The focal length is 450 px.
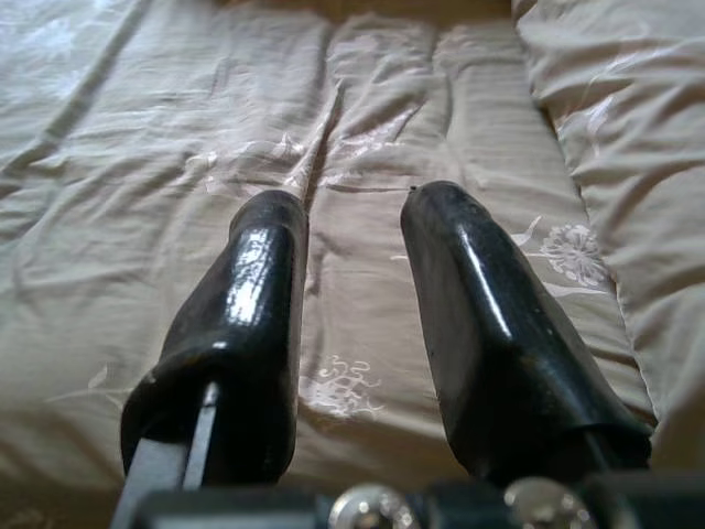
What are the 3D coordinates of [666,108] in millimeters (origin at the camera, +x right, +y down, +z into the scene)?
(233, -113, 324)

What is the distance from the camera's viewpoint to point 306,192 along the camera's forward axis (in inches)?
16.87

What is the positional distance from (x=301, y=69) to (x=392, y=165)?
189 mm

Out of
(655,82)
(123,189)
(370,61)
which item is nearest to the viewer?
(655,82)

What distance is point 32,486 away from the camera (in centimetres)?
34.0

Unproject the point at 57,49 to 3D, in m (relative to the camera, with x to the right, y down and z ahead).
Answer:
(-0.380, -0.273, 0.563)

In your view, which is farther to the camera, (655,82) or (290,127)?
(290,127)

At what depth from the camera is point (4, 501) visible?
0.35 meters

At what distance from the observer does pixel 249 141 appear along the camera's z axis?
464mm

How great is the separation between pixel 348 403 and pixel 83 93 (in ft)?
1.57

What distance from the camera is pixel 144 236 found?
408mm

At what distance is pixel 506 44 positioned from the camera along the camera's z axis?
1.757ft

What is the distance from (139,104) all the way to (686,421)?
22.64 inches

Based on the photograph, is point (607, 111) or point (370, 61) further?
point (370, 61)

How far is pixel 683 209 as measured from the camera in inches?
11.47

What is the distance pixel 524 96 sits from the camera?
0.48m

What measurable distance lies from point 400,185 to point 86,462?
350mm

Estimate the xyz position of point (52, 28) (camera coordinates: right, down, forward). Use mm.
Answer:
(-403, -313, 587)

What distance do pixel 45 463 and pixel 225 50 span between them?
48.0 centimetres

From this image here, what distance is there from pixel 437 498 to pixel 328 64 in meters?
0.55

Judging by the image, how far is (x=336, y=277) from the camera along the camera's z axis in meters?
0.38

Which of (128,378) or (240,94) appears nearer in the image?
(128,378)

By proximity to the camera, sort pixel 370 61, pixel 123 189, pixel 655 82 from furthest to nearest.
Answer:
pixel 370 61 → pixel 123 189 → pixel 655 82
